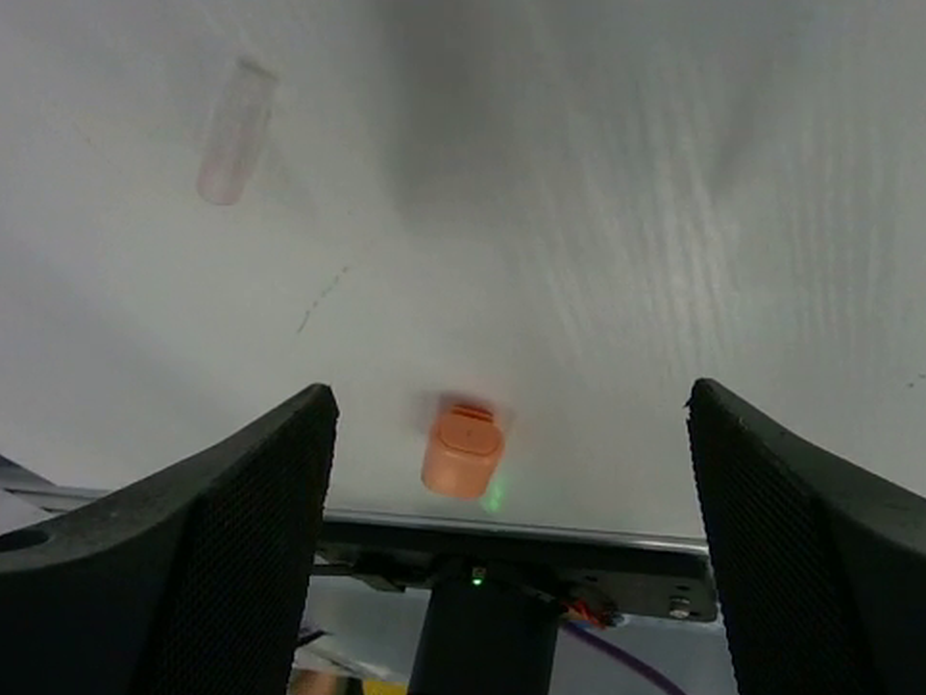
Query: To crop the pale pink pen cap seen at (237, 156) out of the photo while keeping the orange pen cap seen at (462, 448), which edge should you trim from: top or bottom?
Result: Top
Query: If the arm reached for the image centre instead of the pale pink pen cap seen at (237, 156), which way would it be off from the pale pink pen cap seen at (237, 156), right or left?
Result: Right
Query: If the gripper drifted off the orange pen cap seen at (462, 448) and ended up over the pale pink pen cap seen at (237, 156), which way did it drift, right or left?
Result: Left
